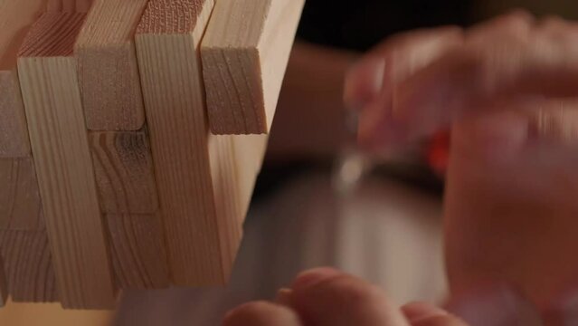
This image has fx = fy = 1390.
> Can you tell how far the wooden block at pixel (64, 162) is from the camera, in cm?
36.3
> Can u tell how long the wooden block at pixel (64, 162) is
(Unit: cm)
7.7
